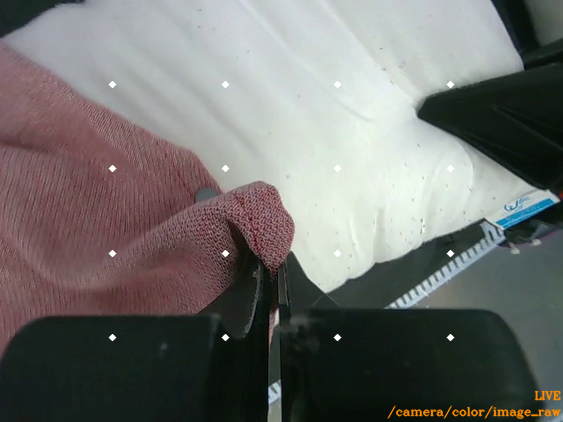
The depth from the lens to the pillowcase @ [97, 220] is 15.8 cm.
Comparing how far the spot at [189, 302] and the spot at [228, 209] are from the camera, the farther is the spot at [189, 302].
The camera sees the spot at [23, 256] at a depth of 15.1 cm.
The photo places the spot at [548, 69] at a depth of 16.2 cm.
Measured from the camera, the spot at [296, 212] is 19.2 cm away.
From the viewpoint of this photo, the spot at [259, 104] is 18.2 cm away.
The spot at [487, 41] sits 18.4 cm from the camera.
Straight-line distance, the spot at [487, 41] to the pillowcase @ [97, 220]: 22.0 cm.
